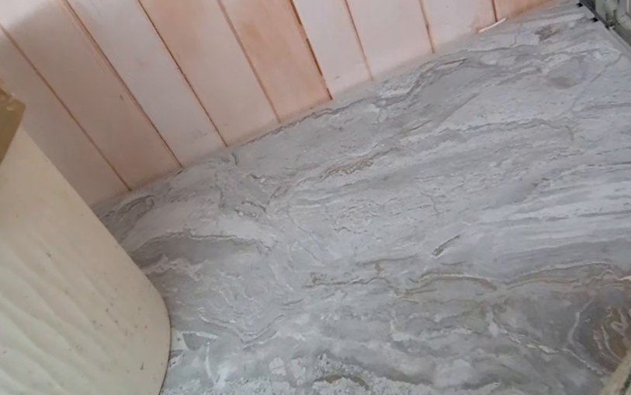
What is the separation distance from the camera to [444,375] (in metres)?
0.33

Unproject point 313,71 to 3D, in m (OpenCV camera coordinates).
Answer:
(-0.005, -0.130, 0.578)

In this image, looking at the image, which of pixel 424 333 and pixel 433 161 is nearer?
pixel 424 333

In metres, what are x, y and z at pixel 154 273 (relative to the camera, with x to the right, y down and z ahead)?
(-0.161, 0.070, 0.500)

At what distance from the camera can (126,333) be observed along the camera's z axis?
0.38 meters

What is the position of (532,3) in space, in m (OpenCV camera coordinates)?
(0.219, -0.185, 0.554)

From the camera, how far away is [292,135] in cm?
55.3

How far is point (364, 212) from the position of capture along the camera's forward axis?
0.44 m

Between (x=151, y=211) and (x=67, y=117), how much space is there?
147 millimetres

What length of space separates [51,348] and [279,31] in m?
0.37

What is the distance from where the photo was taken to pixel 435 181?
43.2 centimetres

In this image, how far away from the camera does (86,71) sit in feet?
1.82

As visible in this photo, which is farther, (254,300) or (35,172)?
(254,300)

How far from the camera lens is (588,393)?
0.29m

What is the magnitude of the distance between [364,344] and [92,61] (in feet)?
1.33

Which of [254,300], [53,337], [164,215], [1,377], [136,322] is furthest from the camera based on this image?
[164,215]

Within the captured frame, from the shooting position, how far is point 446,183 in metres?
0.42

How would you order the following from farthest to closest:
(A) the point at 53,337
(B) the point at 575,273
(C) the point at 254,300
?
(C) the point at 254,300 > (B) the point at 575,273 > (A) the point at 53,337

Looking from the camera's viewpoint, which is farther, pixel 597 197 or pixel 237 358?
pixel 237 358

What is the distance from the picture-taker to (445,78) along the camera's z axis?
511 mm

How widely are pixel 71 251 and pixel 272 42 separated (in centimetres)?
30.9

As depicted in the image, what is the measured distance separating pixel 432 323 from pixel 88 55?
0.43 m

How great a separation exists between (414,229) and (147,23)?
0.34 meters
